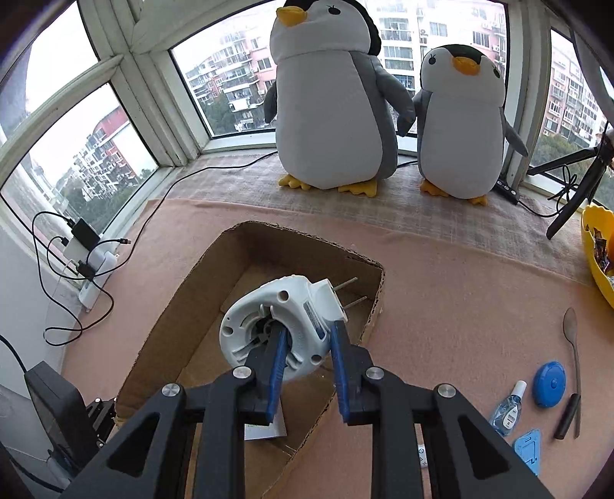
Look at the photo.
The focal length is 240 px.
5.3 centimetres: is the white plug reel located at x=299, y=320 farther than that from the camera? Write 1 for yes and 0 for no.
1
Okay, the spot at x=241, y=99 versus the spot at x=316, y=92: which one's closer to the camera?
spot at x=316, y=92
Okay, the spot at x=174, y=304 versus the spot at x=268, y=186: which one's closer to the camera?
spot at x=174, y=304
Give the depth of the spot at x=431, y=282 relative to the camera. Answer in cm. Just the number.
22.6
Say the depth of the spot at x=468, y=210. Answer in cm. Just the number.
26.6
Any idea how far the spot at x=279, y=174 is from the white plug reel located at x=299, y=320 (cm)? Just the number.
33.9
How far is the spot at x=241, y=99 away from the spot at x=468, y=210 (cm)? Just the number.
48.8
